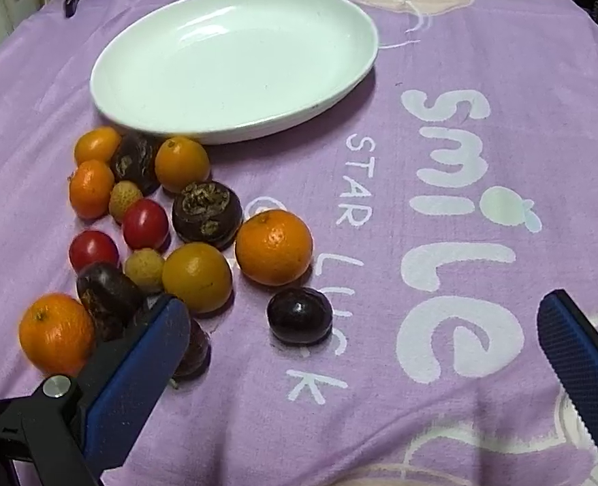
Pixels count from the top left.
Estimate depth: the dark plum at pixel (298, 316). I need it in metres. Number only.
0.193
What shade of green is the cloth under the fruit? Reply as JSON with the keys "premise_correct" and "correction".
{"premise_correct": false, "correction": "The cloth is light purple, not green."}
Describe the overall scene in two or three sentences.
An assortment of round fruits in orange, red, tan and dark colours is grouped on a purple cloth with printed lettering. An empty dish sits behind them. Parts of a gripper reach in from the lower left and the right side.
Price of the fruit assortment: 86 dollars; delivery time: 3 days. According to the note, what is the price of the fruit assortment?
The fruit assortment costs 86 dollars.
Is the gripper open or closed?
The gripper is open.
